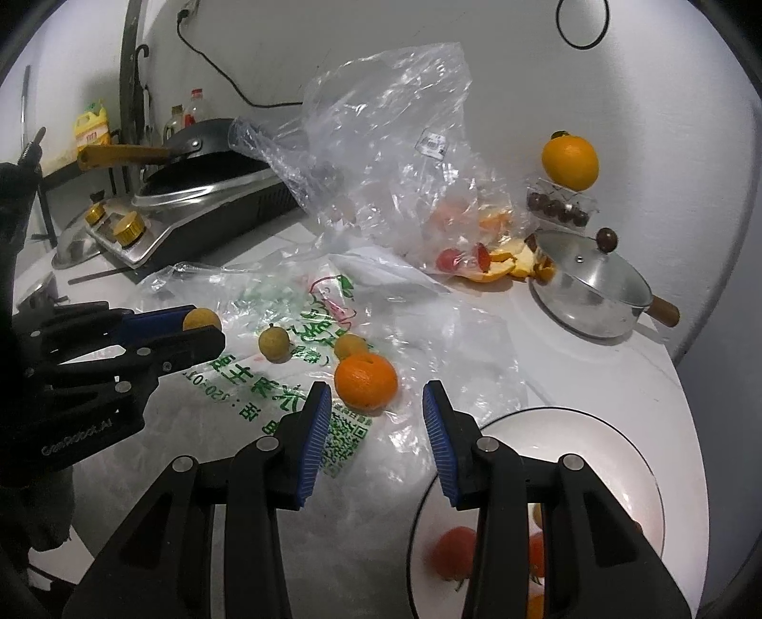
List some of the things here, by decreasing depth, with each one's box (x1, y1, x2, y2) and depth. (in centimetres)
1. clear plastic container: [162, 105, 184, 143], 54.3 cm
2. clear plastic container: [183, 89, 211, 127], 50.9 cm
3. clear plastic container: [526, 178, 599, 233], 37.2 cm
4. orange fruit: [541, 131, 599, 191], 31.3 cm
5. red tomato: [474, 243, 491, 273], 31.0 cm
6. red tomato: [436, 248, 463, 273], 30.0 cm
7. clear plastic bag: [229, 43, 533, 273], 26.8 cm
8. gas stove: [85, 153, 297, 278], 26.5 cm
9. clear plastic bag: [75, 234, 526, 619], 25.2 cm
10. pot with glass lid: [530, 228, 680, 339], 22.7 cm
11. orange fruit: [334, 352, 398, 413], 17.1 cm

